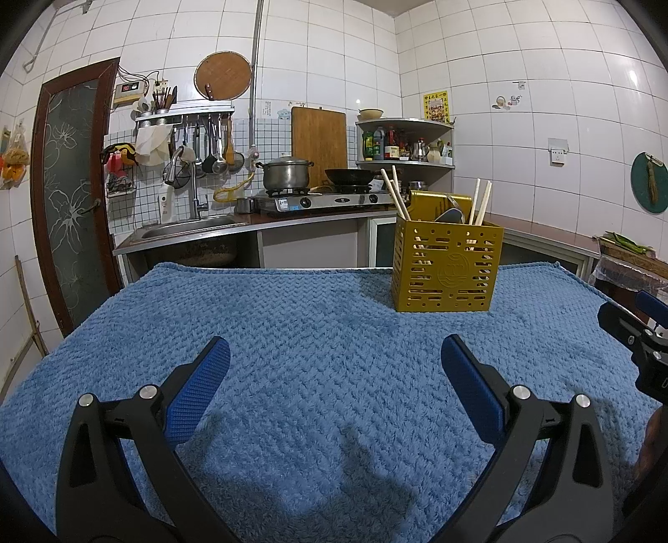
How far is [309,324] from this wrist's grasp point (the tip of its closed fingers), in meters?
0.201

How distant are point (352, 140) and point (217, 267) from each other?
54.98 inches

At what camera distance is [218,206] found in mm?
1392

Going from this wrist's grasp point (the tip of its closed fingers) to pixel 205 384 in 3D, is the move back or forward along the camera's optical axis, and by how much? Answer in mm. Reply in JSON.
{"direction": "back", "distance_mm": 48}

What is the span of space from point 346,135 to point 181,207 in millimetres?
1248

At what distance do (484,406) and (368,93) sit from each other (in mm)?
2261

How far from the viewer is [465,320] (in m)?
0.326

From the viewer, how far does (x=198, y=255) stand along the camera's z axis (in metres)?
0.991

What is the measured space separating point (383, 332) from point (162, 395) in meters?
0.276

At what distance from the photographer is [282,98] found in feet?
4.684

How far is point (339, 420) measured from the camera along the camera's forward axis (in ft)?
0.607

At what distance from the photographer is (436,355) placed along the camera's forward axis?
0.257 metres

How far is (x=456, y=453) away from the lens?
0.140 meters

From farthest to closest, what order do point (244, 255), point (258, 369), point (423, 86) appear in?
point (423, 86), point (244, 255), point (258, 369)

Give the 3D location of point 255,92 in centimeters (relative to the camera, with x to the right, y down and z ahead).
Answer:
(-49.9, -110.9, 131.4)

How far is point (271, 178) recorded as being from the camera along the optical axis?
123.0cm

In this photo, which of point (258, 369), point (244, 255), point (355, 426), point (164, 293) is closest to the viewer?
point (355, 426)

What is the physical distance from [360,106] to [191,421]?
216.0 cm

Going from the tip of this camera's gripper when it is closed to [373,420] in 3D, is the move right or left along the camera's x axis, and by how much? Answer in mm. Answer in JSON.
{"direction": "right", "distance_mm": 32}

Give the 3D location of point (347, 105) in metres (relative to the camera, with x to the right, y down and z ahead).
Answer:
(0.102, -1.230, 1.702)

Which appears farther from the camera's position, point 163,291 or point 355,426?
point 163,291

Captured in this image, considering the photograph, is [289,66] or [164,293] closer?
[164,293]

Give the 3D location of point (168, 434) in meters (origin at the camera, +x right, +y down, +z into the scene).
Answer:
(-0.048, 0.049, 0.052)

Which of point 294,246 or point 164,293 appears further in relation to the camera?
point 294,246

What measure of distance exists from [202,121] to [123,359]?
4.675ft

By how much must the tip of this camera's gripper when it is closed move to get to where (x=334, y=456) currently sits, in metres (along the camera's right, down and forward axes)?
(0.001, 0.104, 0.021)

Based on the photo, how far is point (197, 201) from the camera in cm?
123.3
